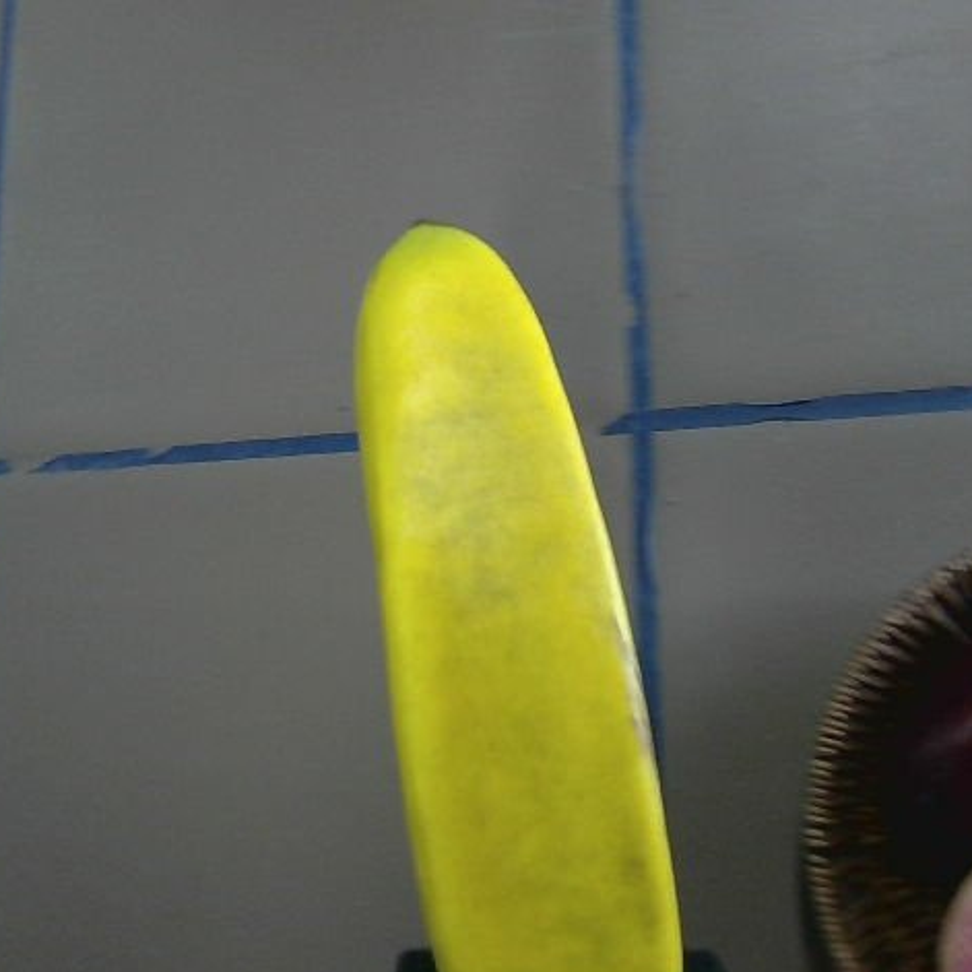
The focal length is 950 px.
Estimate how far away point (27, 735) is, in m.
0.528
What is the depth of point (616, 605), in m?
0.135
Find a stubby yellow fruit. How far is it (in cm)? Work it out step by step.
Location: (516, 692)
Endpoints: (387, 631), (622, 596)
Size in pixels = √((622 − 387)² + (631 − 596)²) = 238 px
True size ≈ 3.4 cm
Depth = focal length × true size / size in pixels = 950 × 3.4 / 238 = 13.6 cm
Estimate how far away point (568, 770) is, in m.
0.126
